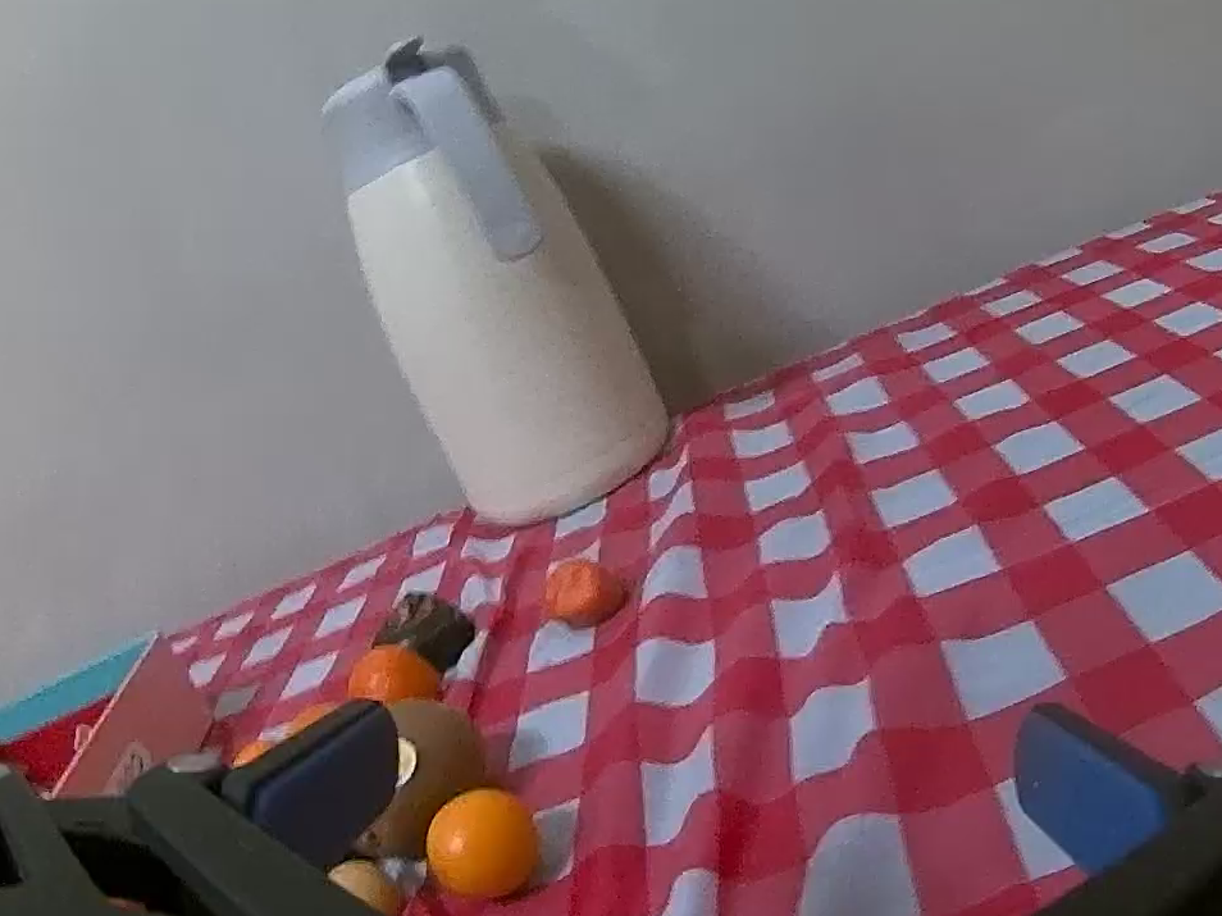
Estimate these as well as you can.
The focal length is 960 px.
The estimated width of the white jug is 11.5cm.
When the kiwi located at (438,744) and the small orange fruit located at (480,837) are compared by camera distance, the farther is the kiwi.
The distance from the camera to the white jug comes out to 46.9cm.
